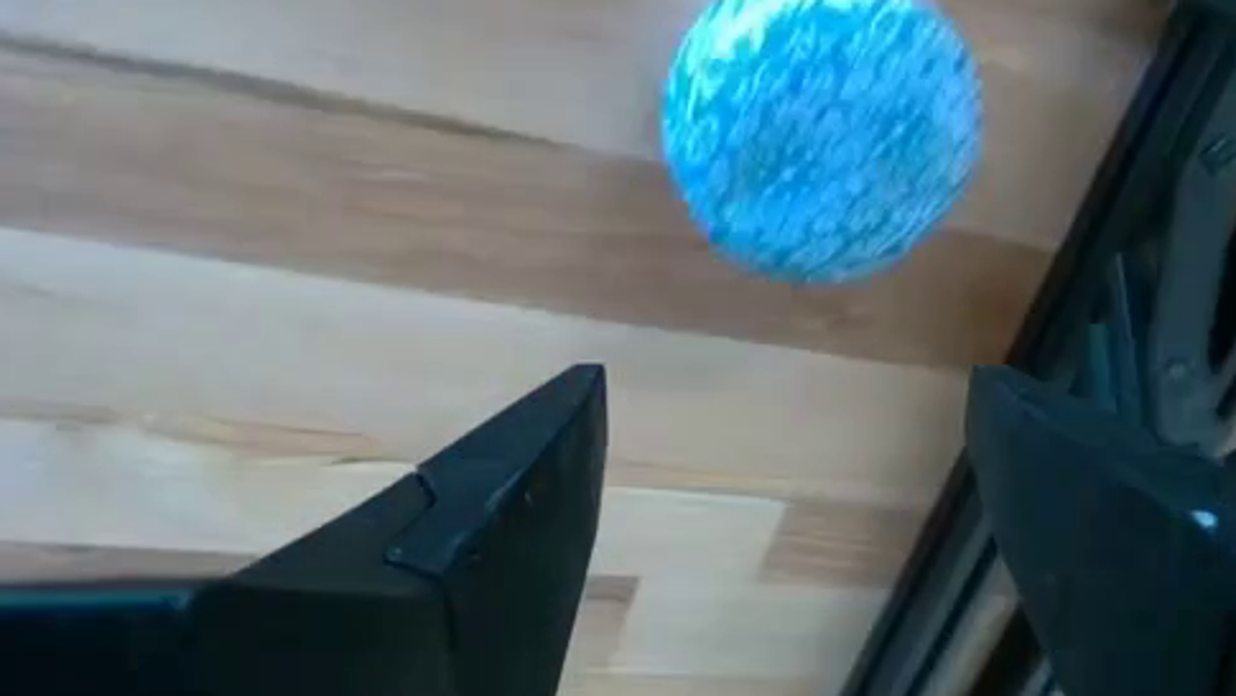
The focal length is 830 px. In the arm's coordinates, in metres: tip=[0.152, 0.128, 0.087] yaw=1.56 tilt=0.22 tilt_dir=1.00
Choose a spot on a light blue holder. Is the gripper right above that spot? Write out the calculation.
Light blue holder: at (821, 118)
Spot straight below the gripper: (717, 208)
Error right in the picture ≈ 0.020 m
Error up in the picture ≈ 0.018 m
Picture right, in the arm's axes = (cos(yaw), sin(yaw)) = (cos(1.56), sin(1.56)) = (0.011, 1.000)
Picture up, in the arm's axes = (-sin(yaw), cos(yaw)) = (-1.000, 0.011)
Move = error right × picture right + error up × picture up = 0.020 × (0.011, 1.000) + 0.018 × (-1.000, 0.011) = (-0.018, 0.020) m
Target = tip + move = (0.152, 0.128) + (-0.018, 0.020) = (0.134, 0.148) m
Distance to move = √((-0.018)² + 0.020²) = 0.027 m
Lined up (within 0.02 m)? 0.027 ≥ 0.02, so no
